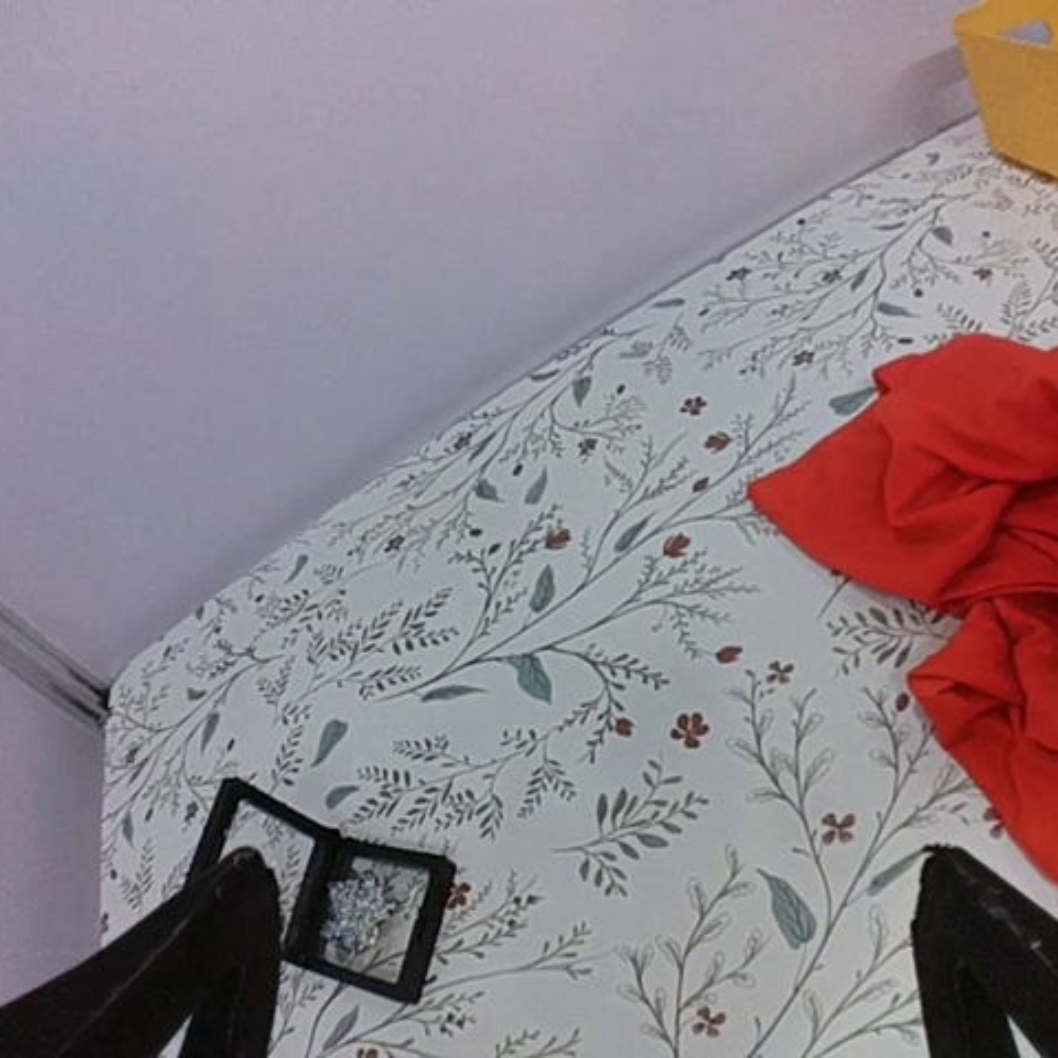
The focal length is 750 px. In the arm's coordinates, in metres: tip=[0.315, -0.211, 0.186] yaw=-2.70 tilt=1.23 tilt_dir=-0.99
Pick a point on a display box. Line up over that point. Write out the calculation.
Display box: at (325, 895)
Where the gripper would land: (800, 1008)
Error right in the picture: about -0.211 m
Error up in the picture: about 0.059 m
Picture right, in the arm's axes = (cos(yaw), sin(yaw)) = (cos(-2.70), sin(-2.70)) = (-0.904, -0.427)
Picture up, in the arm's axes = (-sin(yaw), cos(yaw)) = (0.427, -0.904)
Move = error right * picture right + error up * picture up = -0.211 * (-0.904, -0.427) + 0.059 * (0.427, -0.904) = (0.216, 0.037) m
Target = tip + move = (0.315, -0.211) + (0.216, 0.037) = (0.531, -0.174) m
Length of the move = sqrt(0.216^2 + 0.037^2) = 0.219 m
Lined up before moving (within 0.02 m)? 0.219 >= 0.02, so no
